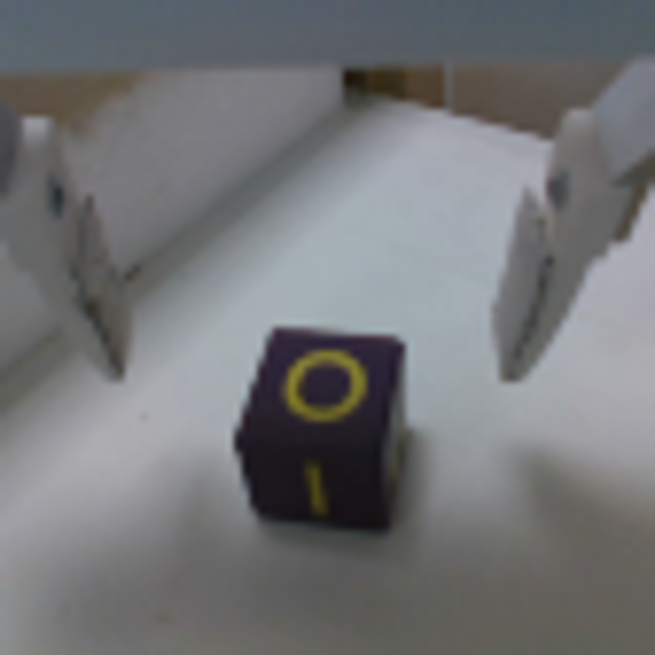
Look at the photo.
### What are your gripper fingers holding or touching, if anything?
They don't appear to be holding or touching anything.

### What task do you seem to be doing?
I seem to be lining up to pick up a dark purple block with yellow markings.

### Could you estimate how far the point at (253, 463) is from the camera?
The camera sees the point at (253, 463) at a depth of 180 mm.

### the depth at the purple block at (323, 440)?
From the viewpoint of this photo, the purple block at (323, 440) is 171 mm away.

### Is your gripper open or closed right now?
My gripper is open, with its two fingers spread wide apart.

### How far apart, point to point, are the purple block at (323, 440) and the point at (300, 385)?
The 3D distance between the purple block at (323, 440) and the point at (300, 385) comes to 15 mm.

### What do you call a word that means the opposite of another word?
An antonym

